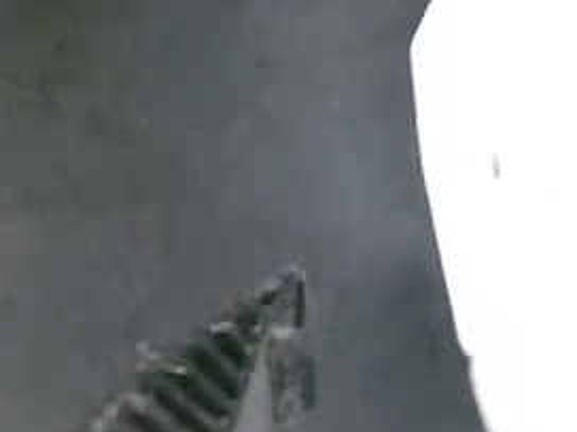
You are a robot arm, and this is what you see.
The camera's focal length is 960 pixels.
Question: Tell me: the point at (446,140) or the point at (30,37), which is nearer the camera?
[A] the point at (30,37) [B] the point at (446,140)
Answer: B

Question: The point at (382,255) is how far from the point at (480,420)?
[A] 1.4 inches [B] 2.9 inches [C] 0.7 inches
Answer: A

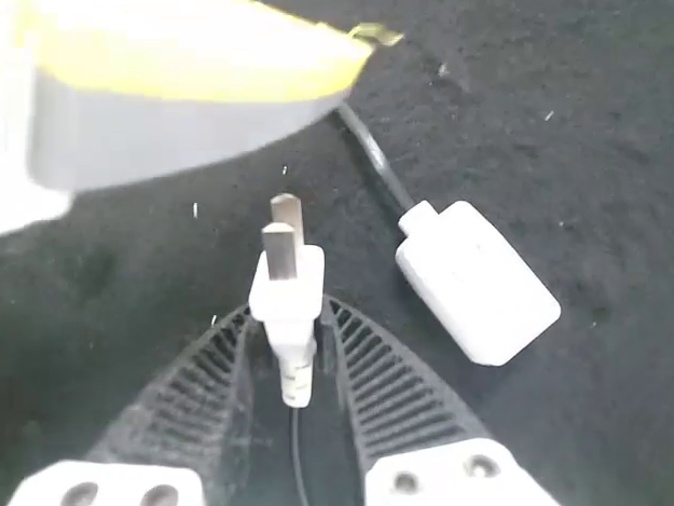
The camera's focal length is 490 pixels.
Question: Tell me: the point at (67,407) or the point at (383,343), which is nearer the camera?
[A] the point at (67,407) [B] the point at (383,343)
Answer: B

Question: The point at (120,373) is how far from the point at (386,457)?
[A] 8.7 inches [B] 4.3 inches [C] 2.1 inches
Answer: B

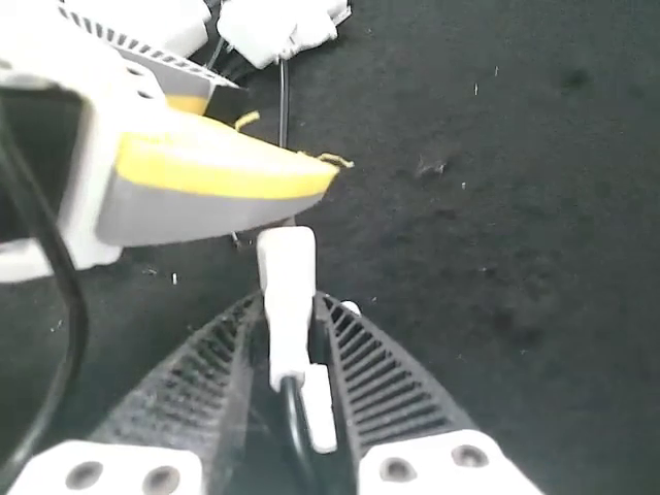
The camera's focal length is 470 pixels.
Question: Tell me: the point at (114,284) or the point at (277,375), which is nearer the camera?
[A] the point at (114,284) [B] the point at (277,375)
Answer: B

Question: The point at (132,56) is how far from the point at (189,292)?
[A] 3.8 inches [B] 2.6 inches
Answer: A

